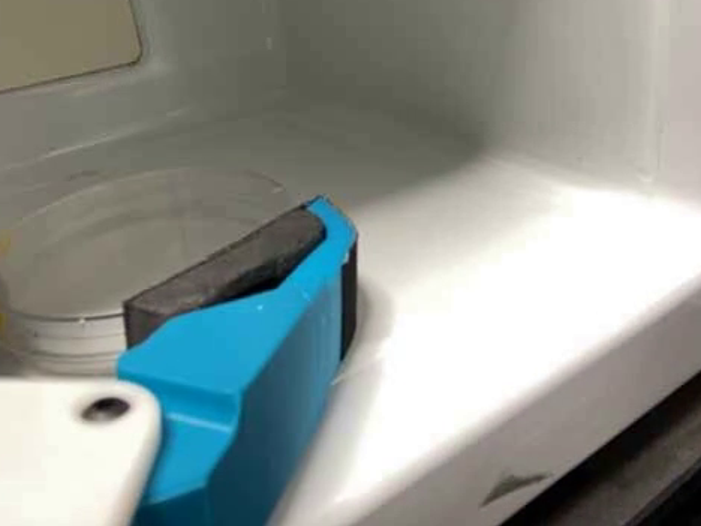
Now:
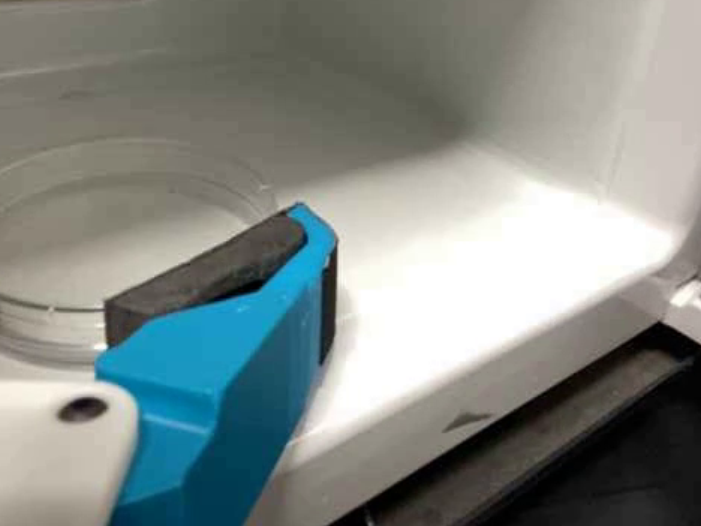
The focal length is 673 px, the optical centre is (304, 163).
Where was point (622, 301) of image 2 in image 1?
[699, 308]
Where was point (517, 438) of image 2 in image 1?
[596, 498]
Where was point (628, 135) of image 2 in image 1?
[666, 113]
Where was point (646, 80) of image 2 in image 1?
[673, 45]
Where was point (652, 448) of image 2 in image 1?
out of view
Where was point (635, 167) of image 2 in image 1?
[683, 148]
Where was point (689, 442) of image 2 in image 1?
out of view
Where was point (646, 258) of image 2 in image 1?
out of view
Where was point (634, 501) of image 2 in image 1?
out of view
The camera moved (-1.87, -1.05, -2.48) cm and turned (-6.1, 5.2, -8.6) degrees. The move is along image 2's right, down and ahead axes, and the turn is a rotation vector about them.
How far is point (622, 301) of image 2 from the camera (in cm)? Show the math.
In image 1: (699, 308)
Lens distortion: small
Without the rotation = (699, 308) rotated by (6.1, -5.2, 8.6) degrees = (595, 279)
Disparity in x = 595 - 622 = -27 px
Pixels from centre = 595 - 304 = 291 px
Depth = (focal length * move right - pixels from centre * move ahead) / disparity = (673 * (-1.87) - 291 * (-2.48)) / (-27) = (-1258.51 - (-721.68)) / (-27) = -536.83 / (-27) = 19.9 cm
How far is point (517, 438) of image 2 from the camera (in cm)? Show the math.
In image 1: (596, 498)
Lens distortion: small
Without the rotation = (596, 498) rotated by (6.1, -5.2, 8.6) degrees = (471, 436)
Disparity in x = 471 - 517 = -46 px
Pixels from centre = 471 - 304 = 167 px
Depth = (focal length * move right - pixels from centre * move ahead) / disparity = (673 * (-1.87) - 167 * (-2.48)) / (-46) = (-1258.51 - (-414.16)) / (-46) = -844.35 / (-46) = 18.4 cm
